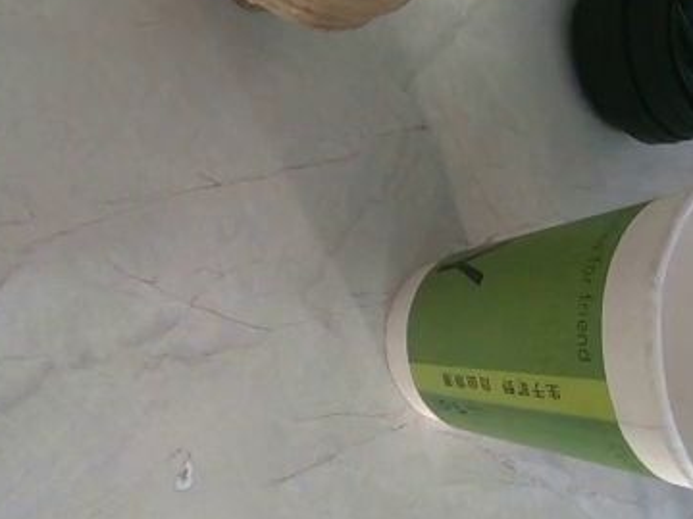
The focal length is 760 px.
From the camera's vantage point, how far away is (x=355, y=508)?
26.4cm

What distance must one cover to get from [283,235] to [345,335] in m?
0.042

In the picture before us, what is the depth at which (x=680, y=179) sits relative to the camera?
16.17 inches

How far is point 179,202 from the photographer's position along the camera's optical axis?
233 mm

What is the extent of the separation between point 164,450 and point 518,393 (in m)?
0.106

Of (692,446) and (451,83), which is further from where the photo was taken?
(451,83)

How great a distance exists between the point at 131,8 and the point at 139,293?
0.087 metres

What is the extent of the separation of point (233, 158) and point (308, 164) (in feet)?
0.098

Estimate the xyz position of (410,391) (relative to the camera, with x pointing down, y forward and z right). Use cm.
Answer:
(4.8, 27.8, 2.3)

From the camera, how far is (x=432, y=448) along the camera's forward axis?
0.947 ft

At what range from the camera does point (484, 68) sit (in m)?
0.326

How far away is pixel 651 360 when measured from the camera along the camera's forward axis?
0.188 meters

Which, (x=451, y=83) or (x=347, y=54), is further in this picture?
(x=451, y=83)

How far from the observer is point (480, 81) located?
0.324 meters

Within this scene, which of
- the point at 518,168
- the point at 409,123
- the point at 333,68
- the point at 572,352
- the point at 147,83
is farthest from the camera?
the point at 518,168

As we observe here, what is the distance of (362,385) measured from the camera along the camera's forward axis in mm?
271

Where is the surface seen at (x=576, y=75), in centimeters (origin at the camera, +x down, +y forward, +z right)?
(-8.3, 36.5, 10.3)

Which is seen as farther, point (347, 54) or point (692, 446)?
point (347, 54)

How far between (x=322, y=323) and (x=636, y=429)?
10.6cm

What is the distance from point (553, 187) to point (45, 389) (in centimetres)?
23.6

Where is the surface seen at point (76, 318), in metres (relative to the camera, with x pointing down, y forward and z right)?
(0.017, 0.209, -0.077)

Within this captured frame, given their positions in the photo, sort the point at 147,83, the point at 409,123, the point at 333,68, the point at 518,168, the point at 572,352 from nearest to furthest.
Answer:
the point at 572,352 < the point at 147,83 < the point at 333,68 < the point at 409,123 < the point at 518,168

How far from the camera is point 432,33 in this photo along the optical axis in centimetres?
31.0
